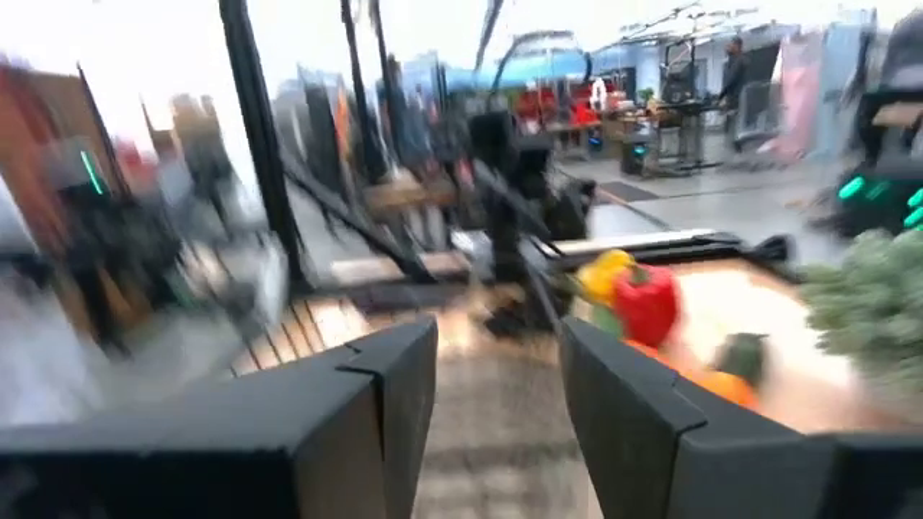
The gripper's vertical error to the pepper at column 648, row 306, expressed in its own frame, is 0.163 m down.
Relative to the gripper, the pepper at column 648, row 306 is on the right.
